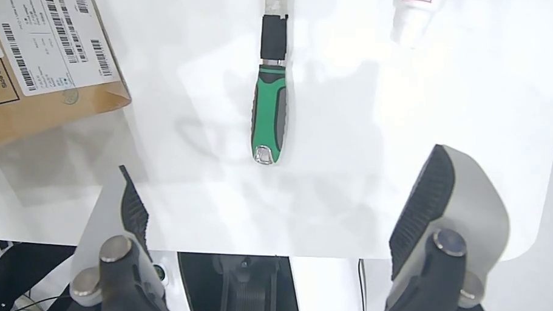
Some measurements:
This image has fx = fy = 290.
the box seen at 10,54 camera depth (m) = 0.186
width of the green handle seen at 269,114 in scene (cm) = 2.8
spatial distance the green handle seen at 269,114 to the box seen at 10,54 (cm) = 18.1
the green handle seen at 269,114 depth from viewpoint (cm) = 24.2
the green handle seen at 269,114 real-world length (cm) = 8.6
